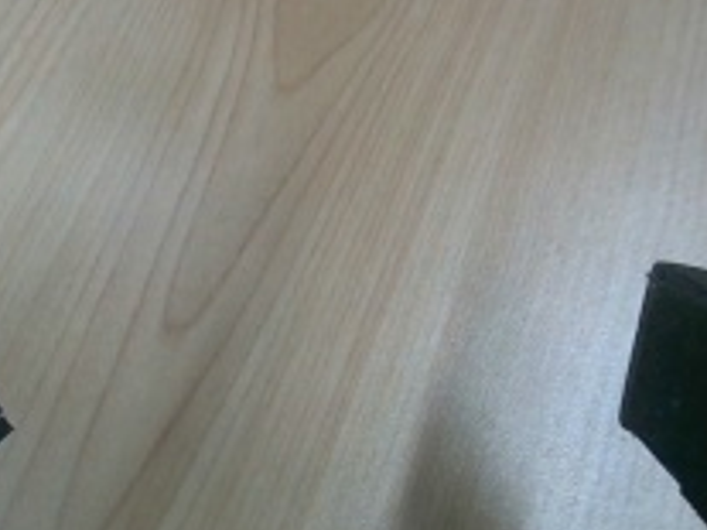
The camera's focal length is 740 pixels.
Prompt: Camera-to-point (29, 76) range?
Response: 6.2 in.

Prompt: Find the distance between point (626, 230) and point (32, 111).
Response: 4.9 in.

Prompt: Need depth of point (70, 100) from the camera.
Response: 6.1 in.

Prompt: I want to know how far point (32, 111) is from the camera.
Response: 6.0 in.

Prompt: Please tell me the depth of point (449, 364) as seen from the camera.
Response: 5.5 in.

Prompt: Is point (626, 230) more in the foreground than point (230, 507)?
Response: No.

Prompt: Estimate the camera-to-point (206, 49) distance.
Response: 6.4 in.

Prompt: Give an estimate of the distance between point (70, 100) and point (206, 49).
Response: 1.3 in.

